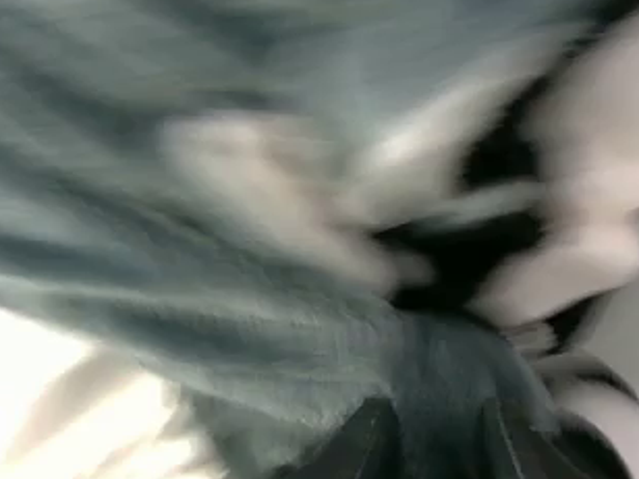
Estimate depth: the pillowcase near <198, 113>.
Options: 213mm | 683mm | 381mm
213mm
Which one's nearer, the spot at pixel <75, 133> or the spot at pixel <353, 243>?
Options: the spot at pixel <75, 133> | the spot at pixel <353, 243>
the spot at pixel <353, 243>
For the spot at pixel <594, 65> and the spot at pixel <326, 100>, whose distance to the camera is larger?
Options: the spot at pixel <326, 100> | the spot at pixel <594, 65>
the spot at pixel <326, 100>
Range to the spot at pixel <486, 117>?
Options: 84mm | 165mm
165mm
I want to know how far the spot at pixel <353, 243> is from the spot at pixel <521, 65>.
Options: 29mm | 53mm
53mm
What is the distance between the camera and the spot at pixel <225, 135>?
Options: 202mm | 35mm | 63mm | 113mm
202mm
